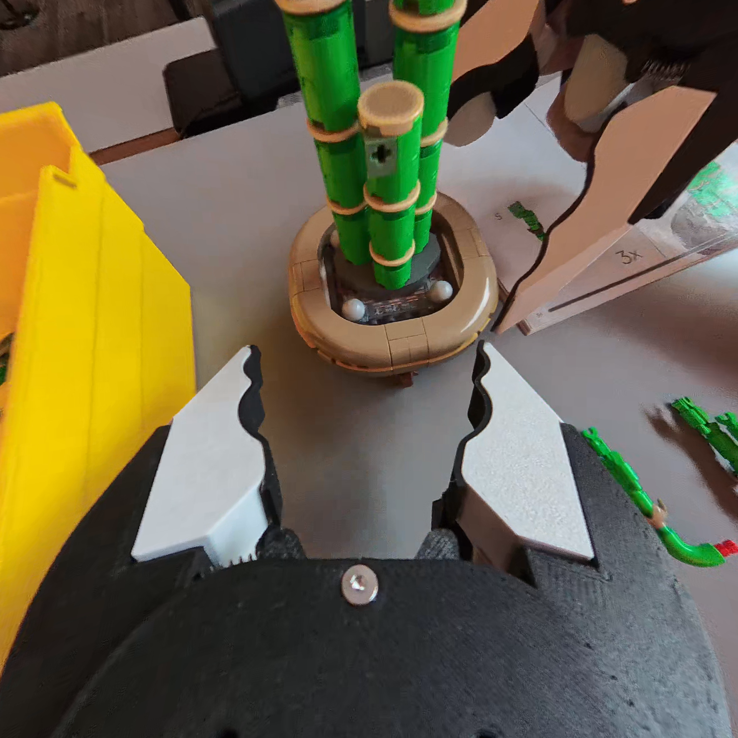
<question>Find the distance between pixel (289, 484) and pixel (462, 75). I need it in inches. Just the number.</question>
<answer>8.3</answer>
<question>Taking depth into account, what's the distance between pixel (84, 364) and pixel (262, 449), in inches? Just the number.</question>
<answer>3.0</answer>
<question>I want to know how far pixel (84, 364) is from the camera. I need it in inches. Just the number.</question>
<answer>4.1</answer>
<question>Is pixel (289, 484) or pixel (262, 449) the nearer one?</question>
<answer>pixel (262, 449)</answer>
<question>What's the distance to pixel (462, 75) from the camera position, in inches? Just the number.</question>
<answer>5.4</answer>
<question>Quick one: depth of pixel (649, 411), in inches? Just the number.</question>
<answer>6.4</answer>
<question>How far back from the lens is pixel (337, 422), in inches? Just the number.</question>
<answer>6.8</answer>
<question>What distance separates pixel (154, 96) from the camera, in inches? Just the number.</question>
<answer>11.2</answer>
